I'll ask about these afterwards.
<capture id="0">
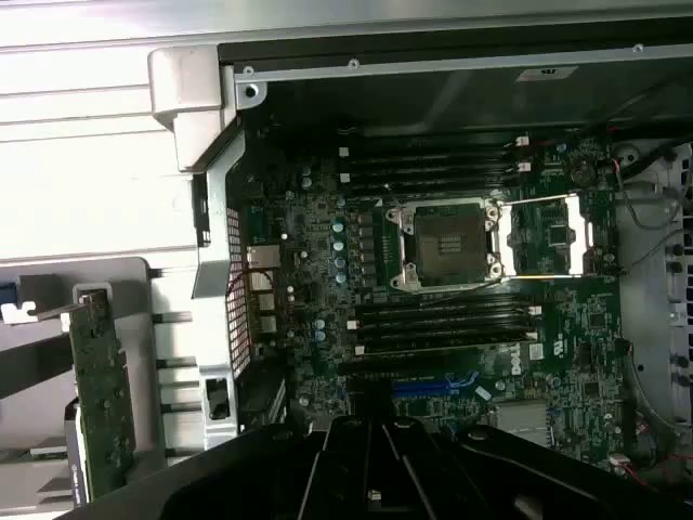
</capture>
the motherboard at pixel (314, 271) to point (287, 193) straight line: 6.8 centimeters
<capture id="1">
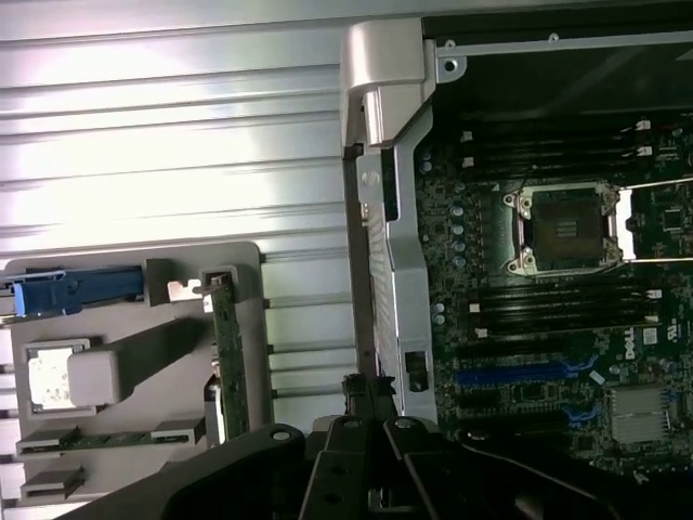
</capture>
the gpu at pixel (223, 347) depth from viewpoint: 29.6 centimeters
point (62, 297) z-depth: 23.0 centimeters
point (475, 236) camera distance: 35.3 centimeters
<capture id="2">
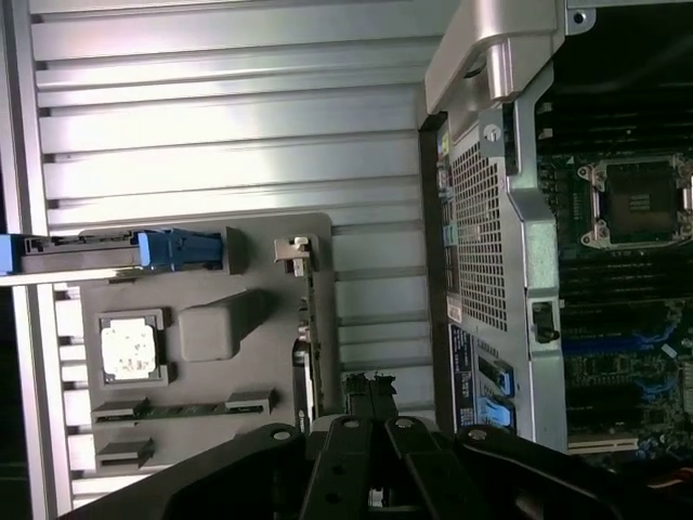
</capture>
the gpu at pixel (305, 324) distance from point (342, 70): 22.1 centimeters
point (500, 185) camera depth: 22.4 centimeters
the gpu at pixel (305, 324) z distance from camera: 29.9 centimeters
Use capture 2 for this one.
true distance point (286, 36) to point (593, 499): 38.8 centimeters
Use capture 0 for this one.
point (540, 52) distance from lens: 20.4 centimeters
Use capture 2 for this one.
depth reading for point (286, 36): 36.5 centimeters
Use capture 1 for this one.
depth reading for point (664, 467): 36.1 centimeters
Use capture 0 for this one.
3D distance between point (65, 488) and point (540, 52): 45.7 centimeters
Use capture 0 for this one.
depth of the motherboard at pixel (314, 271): 35.3 centimeters
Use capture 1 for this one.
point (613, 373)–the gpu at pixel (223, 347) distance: 31.9 centimeters
